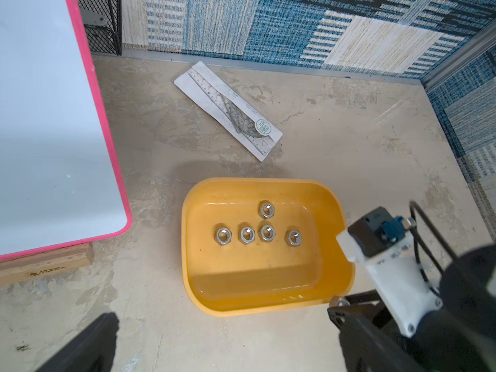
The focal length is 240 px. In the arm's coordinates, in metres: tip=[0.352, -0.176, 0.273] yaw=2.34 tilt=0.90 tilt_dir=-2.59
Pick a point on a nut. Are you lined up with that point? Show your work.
Nut: at (266, 230)
Spot straight below the gripper: (186, 306)
Error right in the image ≈ 0.119 m
Error up in the image ≈ 0.104 m
Image right, in the arm's axes = (cos(yaw), sin(yaw)) = (cos(2.34), sin(2.34)) = (-0.696, 0.718)
Image up, in the arm's axes = (-sin(yaw), cos(yaw)) = (-0.718, -0.696)
Move = error right * image right + error up * image up = 0.119 * (-0.696, 0.718) + 0.104 * (-0.718, -0.696) = (-0.157, 0.013) m
Target = tip + move = (0.352, -0.176) + (-0.157, 0.013) = (0.195, -0.163) m
Distance to move = sqrt((-0.157)^2 + 0.013^2) = 0.158 m
Lined up (within 0.02 m)? 0.158 >= 0.02, so no
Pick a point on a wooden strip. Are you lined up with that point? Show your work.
Wooden strip: at (51, 265)
Spot straight below the gripper: (186, 306)
Error right in the image ≈ -0.148 m
Error up in the image ≈ 0.039 m
Image right, in the arm's axes = (cos(yaw), sin(yaw)) = (cos(2.34), sin(2.34)) = (-0.696, 0.718)
Image up, in the arm's axes = (-sin(yaw), cos(yaw)) = (-0.718, -0.696)
Move = error right * image right + error up * image up = -0.148 * (-0.696, 0.718) + 0.039 * (-0.718, -0.696) = (0.075, -0.133) m
Target = tip + move = (0.352, -0.176) + (0.075, -0.133) = (0.427, -0.309) m
Distance to move = sqrt(0.075^2 + (-0.133)^2) = 0.153 m
Lined up (within 0.02 m)? 0.153 >= 0.02, so no
